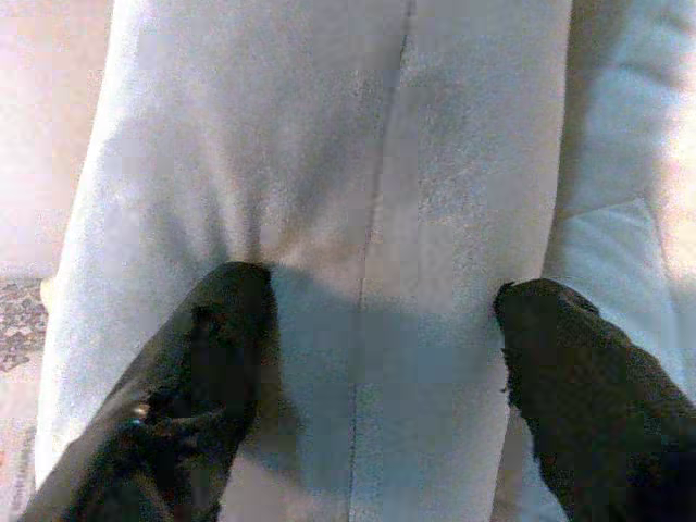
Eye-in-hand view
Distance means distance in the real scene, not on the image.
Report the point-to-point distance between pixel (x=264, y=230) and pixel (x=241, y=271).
1.0 cm
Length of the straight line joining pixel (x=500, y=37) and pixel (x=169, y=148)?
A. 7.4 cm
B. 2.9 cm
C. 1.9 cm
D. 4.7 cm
A. 7.4 cm
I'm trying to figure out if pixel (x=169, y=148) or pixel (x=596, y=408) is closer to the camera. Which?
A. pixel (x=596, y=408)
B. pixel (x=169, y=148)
A. pixel (x=596, y=408)
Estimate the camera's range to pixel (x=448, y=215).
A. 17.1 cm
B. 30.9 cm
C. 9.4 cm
C. 9.4 cm
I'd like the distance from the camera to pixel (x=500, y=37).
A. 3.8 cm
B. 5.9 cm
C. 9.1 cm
C. 9.1 cm
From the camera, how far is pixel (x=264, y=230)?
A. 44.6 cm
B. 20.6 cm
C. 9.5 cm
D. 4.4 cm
C. 9.5 cm
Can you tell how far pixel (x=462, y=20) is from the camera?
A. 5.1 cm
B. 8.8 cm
B. 8.8 cm
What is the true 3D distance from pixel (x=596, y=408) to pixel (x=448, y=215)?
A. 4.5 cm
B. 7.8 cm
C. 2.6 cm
A. 4.5 cm
